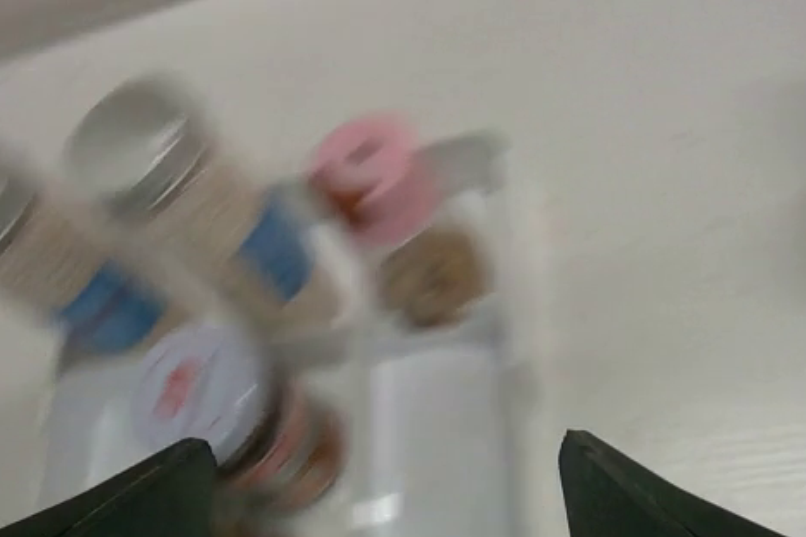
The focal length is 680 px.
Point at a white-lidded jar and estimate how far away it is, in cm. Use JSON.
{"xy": [142, 154], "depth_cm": 25.5}
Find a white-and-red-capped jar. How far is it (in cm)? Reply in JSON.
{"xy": [210, 386], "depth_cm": 26.7}
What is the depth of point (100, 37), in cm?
58.4
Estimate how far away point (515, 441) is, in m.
0.317
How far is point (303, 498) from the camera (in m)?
0.329
